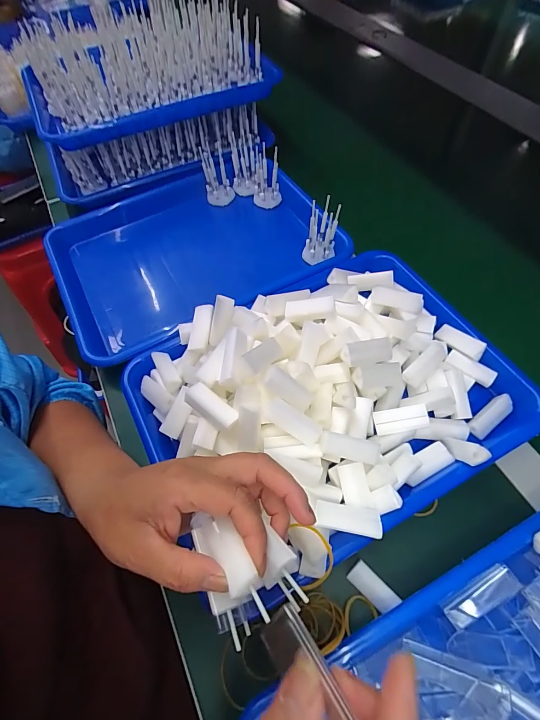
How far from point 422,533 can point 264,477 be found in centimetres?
17.3

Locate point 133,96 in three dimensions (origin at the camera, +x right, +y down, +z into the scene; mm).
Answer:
(-176, -341, 465)

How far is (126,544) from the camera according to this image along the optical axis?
7.66 inches

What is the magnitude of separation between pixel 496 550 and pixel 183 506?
23.2cm

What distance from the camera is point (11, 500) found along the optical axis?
0.200 m

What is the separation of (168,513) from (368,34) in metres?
1.044

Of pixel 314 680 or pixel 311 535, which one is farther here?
pixel 311 535

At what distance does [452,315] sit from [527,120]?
55.1 centimetres

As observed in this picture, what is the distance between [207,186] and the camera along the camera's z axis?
1.646 ft

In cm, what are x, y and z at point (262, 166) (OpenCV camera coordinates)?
(-1.0, -25.4, 47.2)

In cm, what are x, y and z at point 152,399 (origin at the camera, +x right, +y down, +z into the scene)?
(-11.0, 3.7, 33.1)

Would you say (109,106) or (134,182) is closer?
(109,106)

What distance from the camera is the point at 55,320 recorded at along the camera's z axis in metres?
1.001

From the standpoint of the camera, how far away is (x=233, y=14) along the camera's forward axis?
1.533 ft

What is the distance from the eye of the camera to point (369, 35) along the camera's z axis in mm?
799

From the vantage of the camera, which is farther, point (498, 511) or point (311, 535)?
point (498, 511)

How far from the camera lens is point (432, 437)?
0.322m

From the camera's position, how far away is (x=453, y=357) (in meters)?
0.356

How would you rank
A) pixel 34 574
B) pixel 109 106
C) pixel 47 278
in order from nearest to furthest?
pixel 34 574 → pixel 109 106 → pixel 47 278

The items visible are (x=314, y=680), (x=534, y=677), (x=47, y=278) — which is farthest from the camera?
(x=47, y=278)

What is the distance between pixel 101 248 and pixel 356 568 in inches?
18.91

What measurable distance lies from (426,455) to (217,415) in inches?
7.18

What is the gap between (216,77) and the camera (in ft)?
1.645
